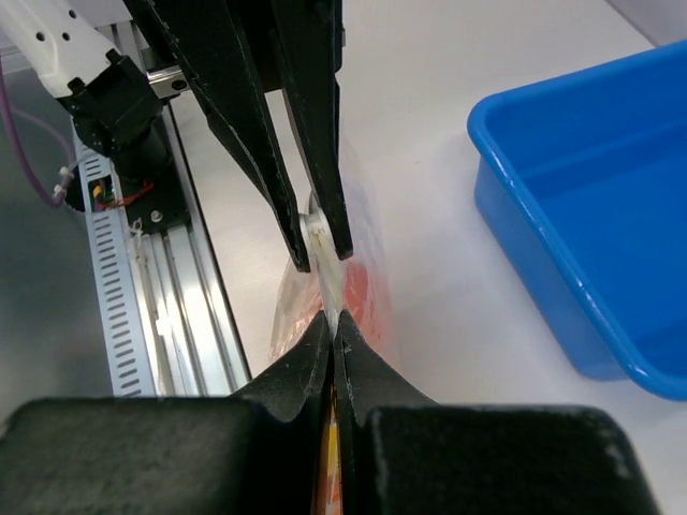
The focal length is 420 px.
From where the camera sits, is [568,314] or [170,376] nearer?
[568,314]

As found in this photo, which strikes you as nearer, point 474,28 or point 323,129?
point 323,129

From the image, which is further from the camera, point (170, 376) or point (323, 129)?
point (170, 376)

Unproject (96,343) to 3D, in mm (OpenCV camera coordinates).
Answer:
(-259, 87, 436)

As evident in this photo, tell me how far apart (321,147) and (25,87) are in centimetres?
69.2

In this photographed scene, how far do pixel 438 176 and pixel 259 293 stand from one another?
0.859ft

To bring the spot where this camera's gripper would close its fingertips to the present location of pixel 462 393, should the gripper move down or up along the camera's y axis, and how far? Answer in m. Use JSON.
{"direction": "down", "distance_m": 0.109}

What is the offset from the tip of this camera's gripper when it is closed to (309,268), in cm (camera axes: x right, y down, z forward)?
(-0.8, -1.7, 0.1)

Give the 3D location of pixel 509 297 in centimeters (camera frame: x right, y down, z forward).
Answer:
(18.0, 4.0, 45.4)

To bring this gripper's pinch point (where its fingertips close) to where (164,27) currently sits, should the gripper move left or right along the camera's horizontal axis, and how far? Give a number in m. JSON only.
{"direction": "left", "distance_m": 0.043}

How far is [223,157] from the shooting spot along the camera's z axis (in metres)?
0.544

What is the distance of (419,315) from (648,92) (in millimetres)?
365

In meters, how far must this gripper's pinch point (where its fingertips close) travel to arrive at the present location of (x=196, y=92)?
0.099

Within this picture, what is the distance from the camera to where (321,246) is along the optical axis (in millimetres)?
143

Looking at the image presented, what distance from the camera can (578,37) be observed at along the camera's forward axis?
63.8cm

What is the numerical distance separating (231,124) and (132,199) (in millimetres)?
435

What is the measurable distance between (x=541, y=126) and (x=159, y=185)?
448mm

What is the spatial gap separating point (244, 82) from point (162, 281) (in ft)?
1.292

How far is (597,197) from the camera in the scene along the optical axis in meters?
0.504

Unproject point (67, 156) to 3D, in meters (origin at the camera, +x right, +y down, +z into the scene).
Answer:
(-0.364, -0.139, 0.548)

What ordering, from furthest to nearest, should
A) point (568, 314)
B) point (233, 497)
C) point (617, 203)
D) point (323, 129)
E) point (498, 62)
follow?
point (498, 62) → point (617, 203) → point (568, 314) → point (323, 129) → point (233, 497)

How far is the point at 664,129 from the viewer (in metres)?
0.532

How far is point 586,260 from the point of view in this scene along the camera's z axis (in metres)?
0.469

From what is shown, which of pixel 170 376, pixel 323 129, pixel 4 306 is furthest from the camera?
pixel 4 306

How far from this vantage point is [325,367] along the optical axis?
3.70 inches

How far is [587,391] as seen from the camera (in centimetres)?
41.0

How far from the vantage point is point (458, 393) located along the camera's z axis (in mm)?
411
